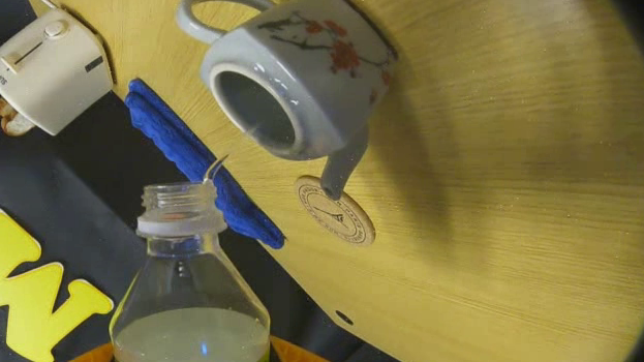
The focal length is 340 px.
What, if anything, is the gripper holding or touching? It appears to be holding the clear plastic bottle at the bottom of the view.
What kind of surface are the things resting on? They are on a light, wood-grained tabletop.
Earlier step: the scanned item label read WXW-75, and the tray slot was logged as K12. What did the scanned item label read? WXW-75
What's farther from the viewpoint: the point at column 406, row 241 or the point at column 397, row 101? Looks like the point at column 406, row 241.
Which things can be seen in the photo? Teapot, open bottle, round coaster, blue cloth, toaster, yellow letter shape
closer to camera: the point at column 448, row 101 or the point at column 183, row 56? That's the point at column 448, row 101.
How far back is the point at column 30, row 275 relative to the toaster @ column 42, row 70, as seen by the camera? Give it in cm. Around 13.9 cm deeper.
